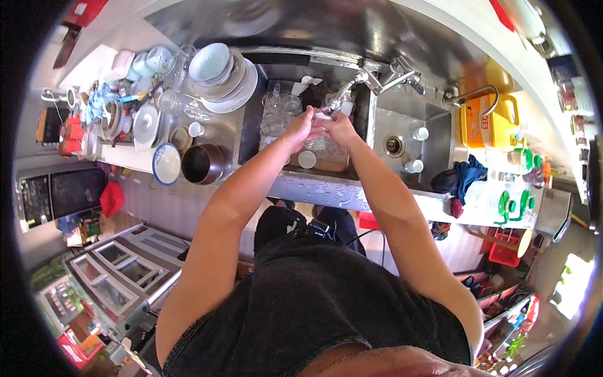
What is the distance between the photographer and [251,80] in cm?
54.5

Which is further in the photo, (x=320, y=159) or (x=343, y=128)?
(x=320, y=159)

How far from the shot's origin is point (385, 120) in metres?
0.79

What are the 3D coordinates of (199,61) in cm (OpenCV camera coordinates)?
(-29.0, -32.9, 38.2)

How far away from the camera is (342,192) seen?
0.62 metres

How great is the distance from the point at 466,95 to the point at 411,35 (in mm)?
357

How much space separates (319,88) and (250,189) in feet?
1.87

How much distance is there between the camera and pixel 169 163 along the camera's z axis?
568 mm

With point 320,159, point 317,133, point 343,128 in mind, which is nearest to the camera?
point 343,128

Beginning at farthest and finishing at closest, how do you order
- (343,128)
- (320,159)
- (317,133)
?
(320,159) > (317,133) > (343,128)

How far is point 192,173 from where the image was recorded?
51.7 cm

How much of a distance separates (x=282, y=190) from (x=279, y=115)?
34.6 cm

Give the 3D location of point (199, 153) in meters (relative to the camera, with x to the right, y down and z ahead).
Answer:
(-0.311, -0.088, 0.491)

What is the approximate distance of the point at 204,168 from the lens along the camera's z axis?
0.51 meters

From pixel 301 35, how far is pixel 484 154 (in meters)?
1.00

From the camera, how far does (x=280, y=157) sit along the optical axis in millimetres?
424

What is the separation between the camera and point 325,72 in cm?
69.1

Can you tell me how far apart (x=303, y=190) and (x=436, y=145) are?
2.115ft

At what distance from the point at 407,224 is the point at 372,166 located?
146 millimetres

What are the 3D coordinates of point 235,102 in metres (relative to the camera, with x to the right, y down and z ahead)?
(-0.233, -0.267, 0.558)

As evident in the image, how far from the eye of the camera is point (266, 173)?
1.261 ft
